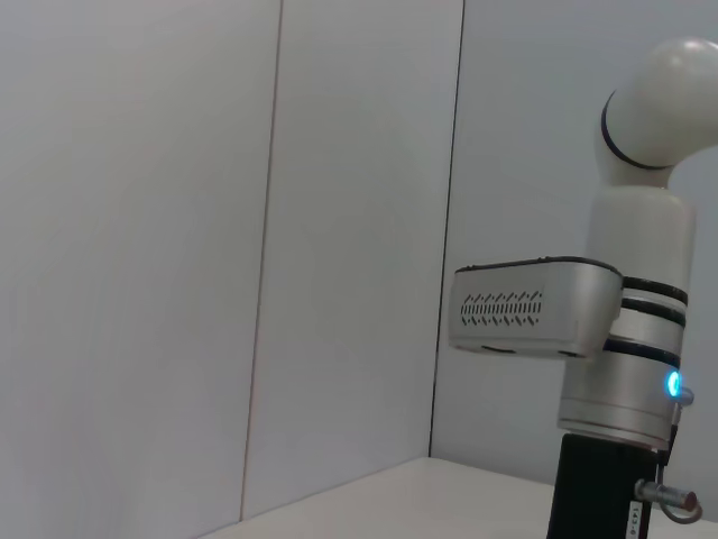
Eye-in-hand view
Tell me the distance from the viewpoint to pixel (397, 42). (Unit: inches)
32.4
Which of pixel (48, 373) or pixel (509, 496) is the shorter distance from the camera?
pixel (48, 373)
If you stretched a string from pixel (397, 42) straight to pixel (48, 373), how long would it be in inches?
21.9
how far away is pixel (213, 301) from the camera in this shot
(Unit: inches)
23.5
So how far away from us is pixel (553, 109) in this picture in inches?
35.8
